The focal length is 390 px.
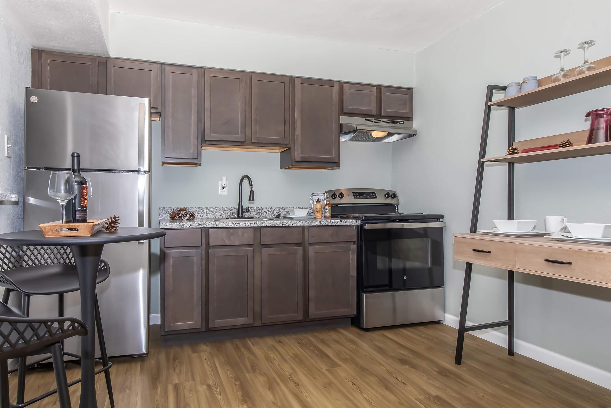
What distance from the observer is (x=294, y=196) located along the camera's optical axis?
3.70 meters

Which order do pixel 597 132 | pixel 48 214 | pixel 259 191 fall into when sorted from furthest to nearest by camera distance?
pixel 259 191
pixel 48 214
pixel 597 132

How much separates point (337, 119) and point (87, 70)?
6.52 ft

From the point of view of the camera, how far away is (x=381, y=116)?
12.0 ft

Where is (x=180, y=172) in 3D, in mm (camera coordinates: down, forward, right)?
(-270, 3354, -1080)

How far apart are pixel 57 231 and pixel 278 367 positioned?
1539 mm

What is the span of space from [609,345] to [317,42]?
304 centimetres

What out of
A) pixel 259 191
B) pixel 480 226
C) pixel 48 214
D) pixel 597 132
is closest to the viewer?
pixel 597 132

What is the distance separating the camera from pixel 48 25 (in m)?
2.42

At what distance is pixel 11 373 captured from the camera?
6.53ft

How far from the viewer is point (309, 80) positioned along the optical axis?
3365mm

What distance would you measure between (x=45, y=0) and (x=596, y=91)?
10.1ft

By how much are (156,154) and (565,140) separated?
2974 mm

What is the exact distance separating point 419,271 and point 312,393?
1.58 m

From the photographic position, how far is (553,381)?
220 centimetres

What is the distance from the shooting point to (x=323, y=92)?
3.41m

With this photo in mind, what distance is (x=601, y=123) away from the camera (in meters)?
1.87

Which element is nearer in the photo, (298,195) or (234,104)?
(234,104)

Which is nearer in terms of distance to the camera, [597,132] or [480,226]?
[597,132]

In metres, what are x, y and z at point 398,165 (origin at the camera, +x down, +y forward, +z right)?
(-0.40, 3.96, 0.95)

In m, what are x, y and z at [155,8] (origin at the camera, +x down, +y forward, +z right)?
(-1.46, 2.89, -1.12)

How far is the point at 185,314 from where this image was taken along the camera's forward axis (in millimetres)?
2742

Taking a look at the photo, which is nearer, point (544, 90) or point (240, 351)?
point (544, 90)
